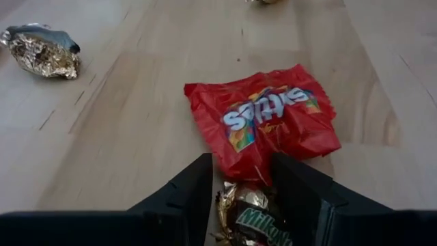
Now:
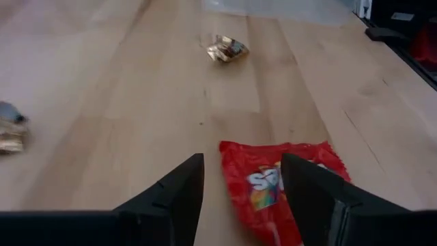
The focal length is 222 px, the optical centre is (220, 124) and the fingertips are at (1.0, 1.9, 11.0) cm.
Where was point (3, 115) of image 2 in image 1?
[60, 44]
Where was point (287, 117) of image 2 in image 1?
[329, 57]
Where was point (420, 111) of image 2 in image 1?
out of view
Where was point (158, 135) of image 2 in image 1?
[197, 69]
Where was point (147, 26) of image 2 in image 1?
out of view
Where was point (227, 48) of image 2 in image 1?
out of view
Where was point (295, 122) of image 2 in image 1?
[338, 62]
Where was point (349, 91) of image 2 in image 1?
[412, 33]
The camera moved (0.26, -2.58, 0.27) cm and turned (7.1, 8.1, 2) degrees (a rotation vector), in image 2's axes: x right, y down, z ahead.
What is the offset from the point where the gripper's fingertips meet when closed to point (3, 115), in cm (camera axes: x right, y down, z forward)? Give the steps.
In image 1: (60, 44)
Lens distortion: small
Corrected for the turn = (60, 44) rotated by (-7.1, -8.1, -2) degrees = (11, 73)
Parallax in y = 73 - 115 = -42 px
Pixels from centre = 73 - 124 = -51 px
Depth = (focal length * move down - pixels from centre * move ahead) / parallax = (222 * (-2.58) - (-51) * 0.27) / (-42) = (-572.76 - (-13.77)) / (-42) = -558.99 / (-42) = 13.3 cm
Right of the camera = (x - centre x) * depth / focal length = (3 - 220) * 13.3 / 222 = -13.0 cm
Down from the camera = (y - centre y) * depth / focal length = (115 - 124) * 13.3 / 222 = -0.5 cm
From the fingertips = (right, down, depth) - fingertips = (-13.0, -0.5, 13.3) - (1.0, 1.9, 11.0) = (-14.0, -2.4, 2.3) cm
Would the fingertips close on that exact spot? no
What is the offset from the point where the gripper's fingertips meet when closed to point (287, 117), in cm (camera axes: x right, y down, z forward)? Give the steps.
In image 1: (329, 57)
Lens distortion: small
Corrected for the turn = (329, 57) rotated by (-7.1, -8.1, -2) degrees = (288, 86)
Parallax in y = 86 - 117 = -31 px
Pixels from centre = 86 - 124 = -38 px
Depth = (focal length * move down - pixels from centre * move ahead) / parallax = (222 * (-2.58) - (-38) * 0.27) / (-31) = (-572.76 - (-10.26)) / (-31) = -562.5 / (-31) = 18.1 cm
Right of the camera = (x - centre x) * depth / focal length = (287 - 220) * 18.1 / 222 = 5.5 cm
Down from the camera = (y - centre y) * depth / focal length = (117 - 124) * 18.1 / 222 = -0.6 cm
From the fingertips = (right, down, depth) - fingertips = (5.5, -0.6, 18.1) - (1.0, 1.9, 11.0) = (4.5, -2.5, 7.1) cm
Would the fingertips close on that exact spot? no
